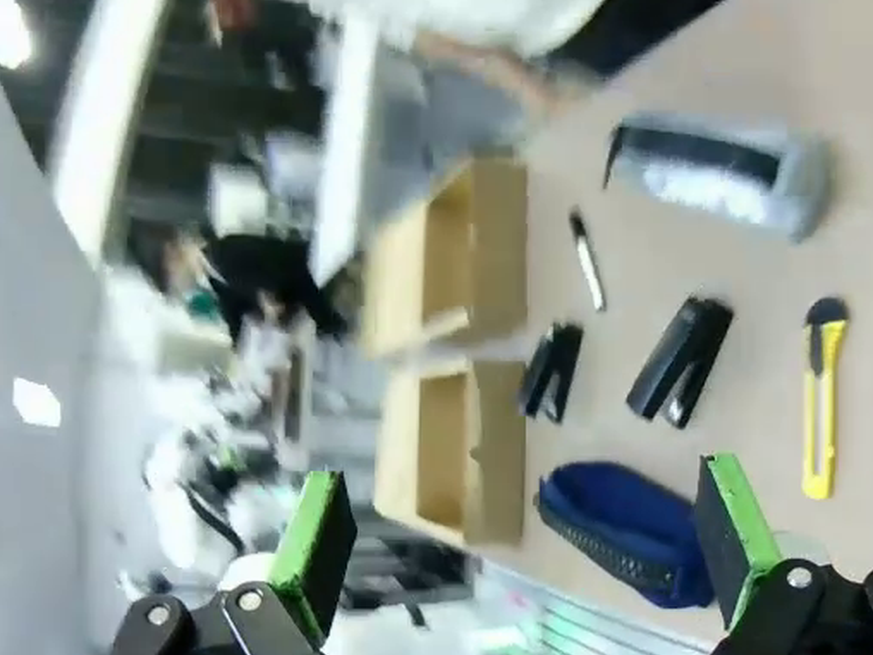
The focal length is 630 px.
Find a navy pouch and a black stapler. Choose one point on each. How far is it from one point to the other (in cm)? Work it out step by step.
Navy pouch: pixel (631, 525), depth ≈ 52.4 cm
Black stapler: pixel (677, 367), depth ≈ 52.4 cm
Offset across the image ≈ 14.6 cm
Depth offset = 52.4 - 52.4 = 0.0 cm
Distance = sqrt(offset across the image^2 + depth offset^2) = sqrt(14.6^2 + 0.0^2) = 14.6 cm
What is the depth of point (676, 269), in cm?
59.2
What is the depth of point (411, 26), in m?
0.739
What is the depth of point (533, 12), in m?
0.680
